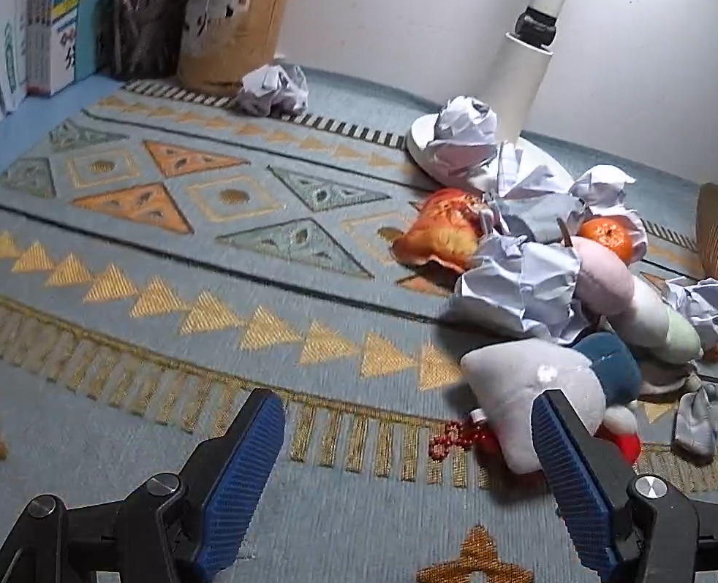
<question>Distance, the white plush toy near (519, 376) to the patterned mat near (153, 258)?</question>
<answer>About 18.1 cm.</answer>
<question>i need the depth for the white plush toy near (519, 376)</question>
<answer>About 16.7 cm.</answer>
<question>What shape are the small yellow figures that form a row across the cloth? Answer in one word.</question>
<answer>Triangle</answer>
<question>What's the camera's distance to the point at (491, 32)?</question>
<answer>About 37.8 cm.</answer>
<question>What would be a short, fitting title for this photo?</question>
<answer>Cluttered patterned tablecloth</answer>
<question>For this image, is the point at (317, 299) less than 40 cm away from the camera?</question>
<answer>Yes.</answer>
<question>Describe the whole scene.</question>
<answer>A robot gripper with blue-lined black fingers reaches over a grey-blue cloth decorated with geometric designs. On the right, crumpled white paper, plush toys and orange items are piled near the base of a white stand. Books and a tan container stand at the back left, against a pale wall.</answer>
